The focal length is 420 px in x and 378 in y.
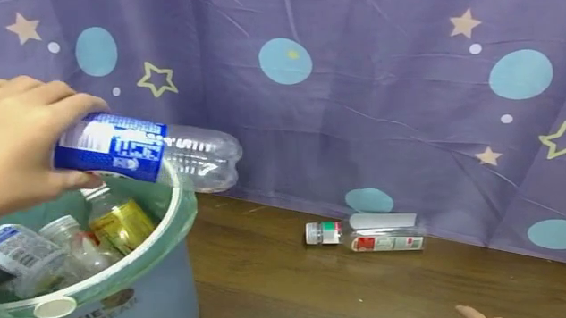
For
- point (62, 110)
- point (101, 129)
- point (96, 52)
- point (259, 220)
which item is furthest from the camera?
point (259, 220)

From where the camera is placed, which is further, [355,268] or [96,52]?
[355,268]

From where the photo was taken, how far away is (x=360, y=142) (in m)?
0.642

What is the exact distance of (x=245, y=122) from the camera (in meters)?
0.683

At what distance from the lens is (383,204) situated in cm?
71.5

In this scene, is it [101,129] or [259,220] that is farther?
[259,220]

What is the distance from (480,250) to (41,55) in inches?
29.06

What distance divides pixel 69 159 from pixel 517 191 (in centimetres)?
58.9

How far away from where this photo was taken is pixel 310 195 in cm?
76.1

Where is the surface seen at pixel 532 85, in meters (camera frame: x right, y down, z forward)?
(0.313, -0.103, 0.511)

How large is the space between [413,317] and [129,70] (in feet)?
1.968

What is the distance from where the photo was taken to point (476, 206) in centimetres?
67.4

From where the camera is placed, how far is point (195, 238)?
74.8 cm

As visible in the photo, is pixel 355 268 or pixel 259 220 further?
pixel 259 220

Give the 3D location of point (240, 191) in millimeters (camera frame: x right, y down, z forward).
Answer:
(-83, 72, 831)

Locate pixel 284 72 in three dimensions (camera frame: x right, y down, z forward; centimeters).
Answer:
(0.3, -13.1, 58.0)

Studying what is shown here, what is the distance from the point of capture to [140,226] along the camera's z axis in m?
0.557

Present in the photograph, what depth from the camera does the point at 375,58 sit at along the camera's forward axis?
1.747 feet

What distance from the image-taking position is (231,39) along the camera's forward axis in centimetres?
58.1

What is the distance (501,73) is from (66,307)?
1.785 feet

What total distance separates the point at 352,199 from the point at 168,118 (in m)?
0.360

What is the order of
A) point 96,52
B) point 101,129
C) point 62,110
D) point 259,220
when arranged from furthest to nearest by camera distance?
point 259,220 → point 96,52 → point 101,129 → point 62,110

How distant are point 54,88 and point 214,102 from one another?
0.367 metres
